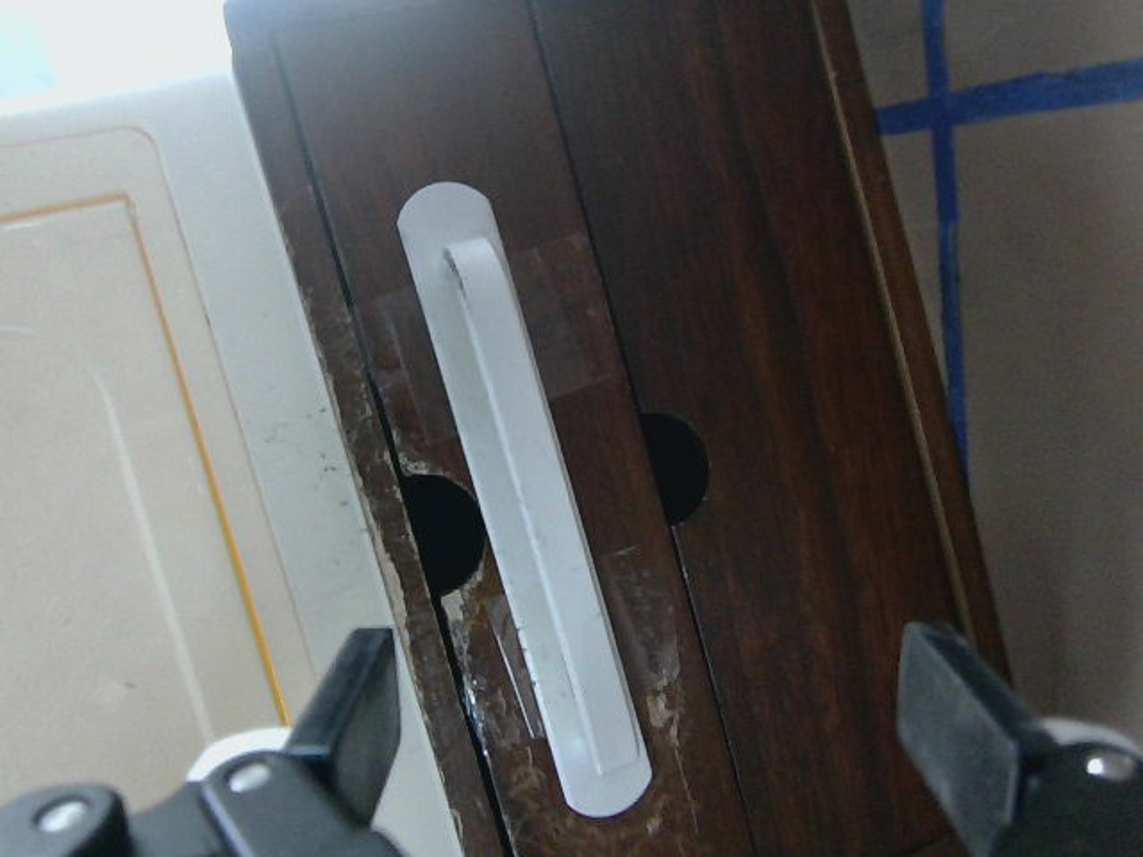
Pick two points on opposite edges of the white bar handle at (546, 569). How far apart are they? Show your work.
True span ≈ 20.6 cm
Opposite edges: (435, 184), (617, 812)
Apparent span = √((617 − 435)² + (812 − 184)²) = 654 px
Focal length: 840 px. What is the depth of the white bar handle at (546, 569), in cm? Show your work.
Distance from the camera = focal length × true span ÷ apparent span = 840 × 20.6 ÷ 654 = 26.5 cm
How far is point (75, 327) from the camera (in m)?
0.243
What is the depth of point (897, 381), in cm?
29.8
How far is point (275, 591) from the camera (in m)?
0.254
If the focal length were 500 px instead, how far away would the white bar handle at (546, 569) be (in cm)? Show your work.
Distance from the camera = focal length × true span ÷ apparent span = 500 × 20.6 ÷ 654 = 15.7 cm
